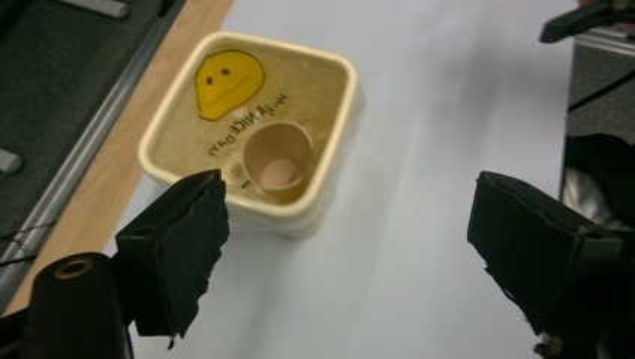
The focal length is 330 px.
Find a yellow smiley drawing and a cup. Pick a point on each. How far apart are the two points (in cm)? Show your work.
Yellow smiley drawing: pixel (229, 75), depth: about 34.3 cm
Cup: pixel (279, 145), depth: about 37.2 cm
Difference across the image: about 8.7 cm
Depth difference = 37.2 - 34.3 = 2.9 cm
Distance = sqrt(difference across the image^2 + depth difference^2) = sqrt(8.7^2 + 2.9^2) = 9.2 cm
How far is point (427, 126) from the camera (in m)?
0.421
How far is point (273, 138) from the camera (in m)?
0.355
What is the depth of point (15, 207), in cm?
117.3
